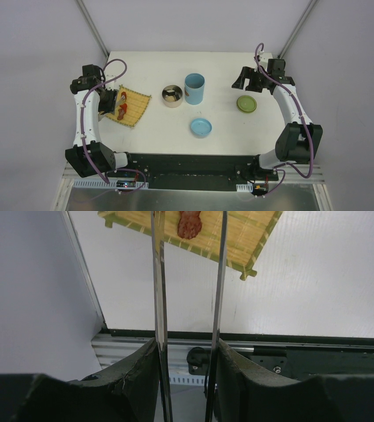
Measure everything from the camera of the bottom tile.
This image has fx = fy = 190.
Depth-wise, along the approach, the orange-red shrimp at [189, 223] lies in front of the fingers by 17.1 cm.
